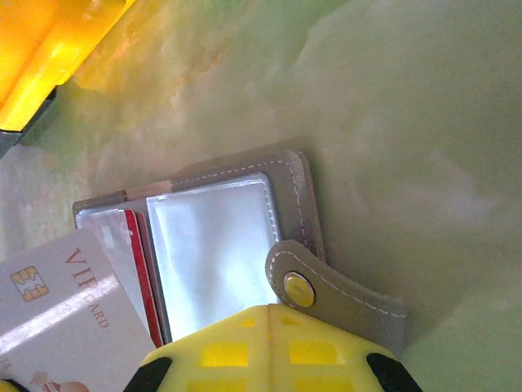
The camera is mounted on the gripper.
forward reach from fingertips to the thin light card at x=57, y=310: 1 inch
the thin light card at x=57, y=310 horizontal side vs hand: left
